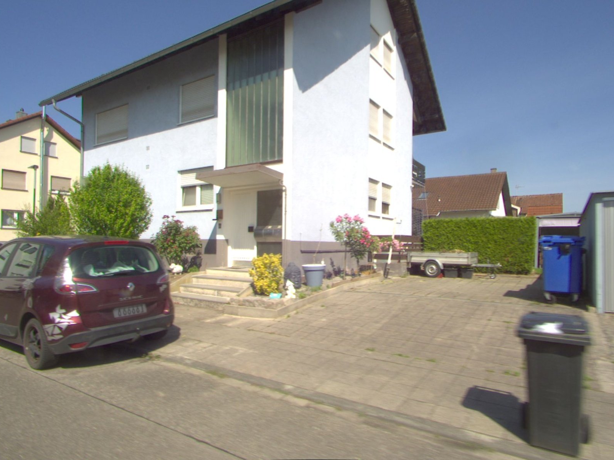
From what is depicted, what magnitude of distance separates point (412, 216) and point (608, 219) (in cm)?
1088

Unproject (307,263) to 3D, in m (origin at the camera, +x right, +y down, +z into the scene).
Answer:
(0.02, 0.88, 10.17)

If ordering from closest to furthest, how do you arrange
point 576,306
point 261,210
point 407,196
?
1. point 576,306
2. point 261,210
3. point 407,196

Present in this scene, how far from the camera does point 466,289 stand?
9509 mm

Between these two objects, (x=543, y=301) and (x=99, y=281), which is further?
(x=543, y=301)

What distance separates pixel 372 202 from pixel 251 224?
5.39 m

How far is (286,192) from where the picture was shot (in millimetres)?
9681

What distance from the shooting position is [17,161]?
28054mm

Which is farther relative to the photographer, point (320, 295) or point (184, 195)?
point (184, 195)

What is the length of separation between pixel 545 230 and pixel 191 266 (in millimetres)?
16733

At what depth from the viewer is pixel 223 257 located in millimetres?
11004

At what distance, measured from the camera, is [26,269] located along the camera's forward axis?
555cm

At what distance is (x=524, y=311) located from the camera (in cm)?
683

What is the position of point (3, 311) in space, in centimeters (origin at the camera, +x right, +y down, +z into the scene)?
(-414, 108, 522)

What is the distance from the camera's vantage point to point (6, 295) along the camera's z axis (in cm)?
513

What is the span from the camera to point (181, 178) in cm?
1290

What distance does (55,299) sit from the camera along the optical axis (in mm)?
4582

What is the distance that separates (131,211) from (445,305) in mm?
7823

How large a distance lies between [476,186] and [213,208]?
24.4m

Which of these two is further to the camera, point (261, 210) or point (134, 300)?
point (261, 210)

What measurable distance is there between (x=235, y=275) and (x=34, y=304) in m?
5.53

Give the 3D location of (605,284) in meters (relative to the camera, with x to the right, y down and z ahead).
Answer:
(5.16, 0.90, 6.39)

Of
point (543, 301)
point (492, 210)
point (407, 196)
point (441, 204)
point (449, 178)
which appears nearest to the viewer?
point (543, 301)
